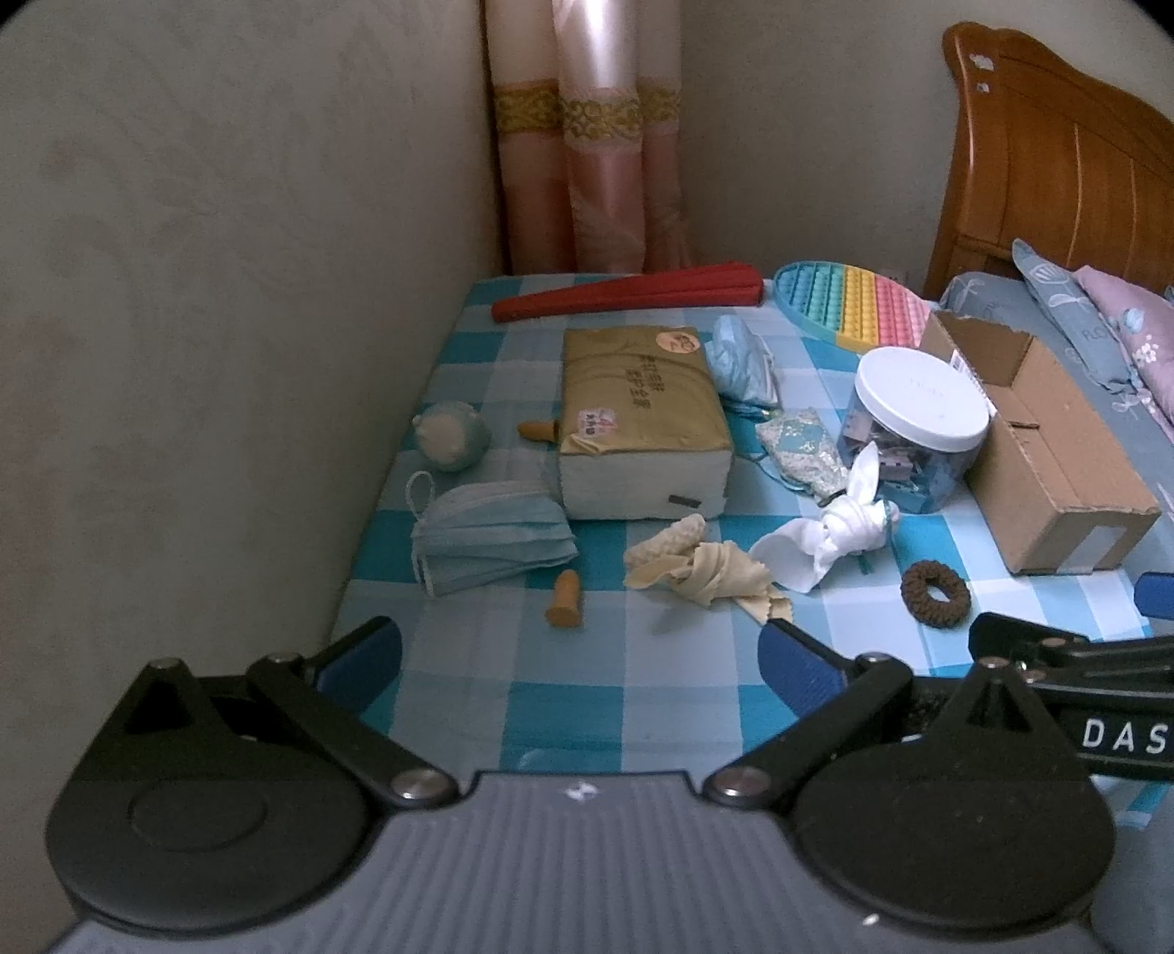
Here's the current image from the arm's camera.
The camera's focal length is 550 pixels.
**The knotted white cloth at (829, 540) is where the small plush ball has to end up. Which way does it move, left or right?**
Right.

**Which way along the image's horizontal axis does the gold tissue pack need to go to meet the small plush ball? Reply with left or right.**
Left.

**In comparison to the beige cloth at (697, 566), how is the red folded fan placed relative to the camera: closer or farther?**
Farther.

**With the gripper camera fixed, should the brown scrunchie be shifted right or left to centre it horizontally?**
Left.

**Which is it in the photo: is the blue face mask to the left or to the right of the beige cloth at (697, 566)?**
Left.

